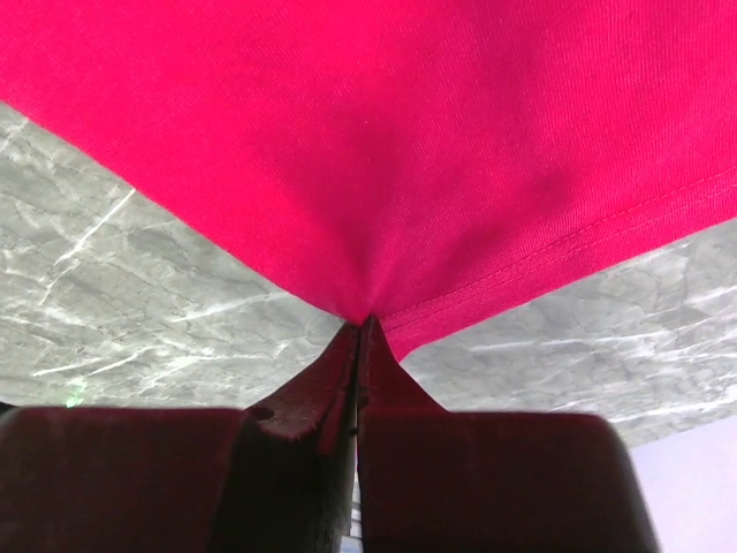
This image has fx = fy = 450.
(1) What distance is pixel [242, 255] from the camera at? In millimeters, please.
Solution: The camera is 118 millimeters from pixel [242, 255].
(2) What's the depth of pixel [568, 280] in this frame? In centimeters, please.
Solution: 14.1 centimeters or so.
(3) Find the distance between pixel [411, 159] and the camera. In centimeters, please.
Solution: Approximately 10.5 centimeters.
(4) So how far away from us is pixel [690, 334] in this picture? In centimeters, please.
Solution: Depth: 18.5 centimeters.
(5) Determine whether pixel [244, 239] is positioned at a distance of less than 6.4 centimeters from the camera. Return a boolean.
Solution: false
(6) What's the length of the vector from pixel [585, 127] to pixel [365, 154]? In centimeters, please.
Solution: roughly 5.2 centimeters
